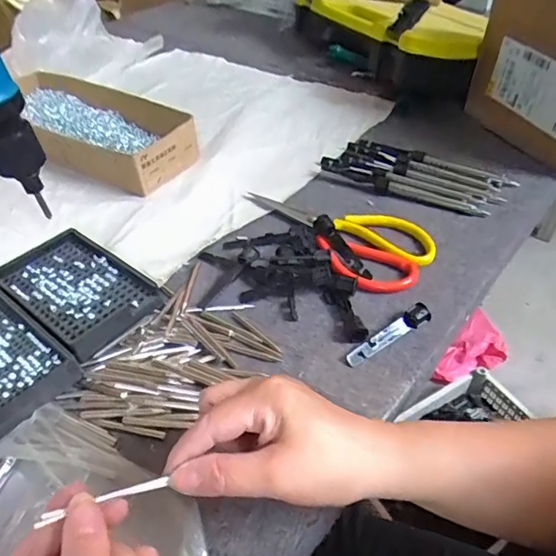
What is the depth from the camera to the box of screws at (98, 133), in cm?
62.7
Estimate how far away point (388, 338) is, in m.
0.40
